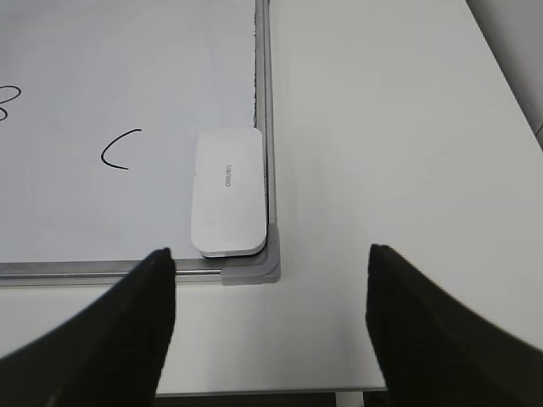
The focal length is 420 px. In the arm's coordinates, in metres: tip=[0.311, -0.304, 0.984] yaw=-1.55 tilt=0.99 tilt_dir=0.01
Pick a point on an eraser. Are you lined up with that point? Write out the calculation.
Eraser: pixel (227, 193)
Where the gripper would land, going straight down: (262, 385)
Gap right in the picture: about -0.031 m
Gap up in the picture: about 0.158 m
Picture right, in the arm's axes = (cos(yaw), sin(yaw)) = (cos(-1.55), sin(-1.55)) = (0.021, -1.000)
Picture up, in the arm's axes = (-sin(yaw), cos(yaw)) = (1.000, 0.021)
Move = gap right * picture right + gap up * picture up = -0.031 * (0.021, -1.000) + 0.158 * (1.000, 0.021) = (0.157, 0.034) m
Goal = tip + move = (0.311, -0.304) + (0.157, 0.034) = (0.468, -0.270) m
Length of the move = sqrt(0.157^2 + 0.034^2) = 0.161 m
Lined up (within 0.02 m)? 0.161 >= 0.02, so no
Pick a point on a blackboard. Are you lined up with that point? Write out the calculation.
Blackboard: pixel (126, 85)
Where the gripper would land, going straight down: (262, 385)
Gap right in the picture: about -0.159 m
Gap up in the picture: about 0.330 m
Picture right, in the arm's axes = (cos(yaw), sin(yaw)) = (cos(-1.55), sin(-1.55)) = (0.021, -1.000)
Picture up, in the arm's axes = (-sin(yaw), cos(yaw)) = (1.000, 0.021)
Move = gap right * picture right + gap up * picture up = -0.159 * (0.021, -1.000) + 0.330 * (1.000, 0.021) = (0.327, 0.166) m
Goal = tip + move = (0.311, -0.304) + (0.327, 0.166) = (0.638, -0.138) m
Length of the move = sqrt(0.327^2 + 0.166^2) = 0.367 m
Lined up (within 0.02 m)? 0.367 >= 0.02, so no
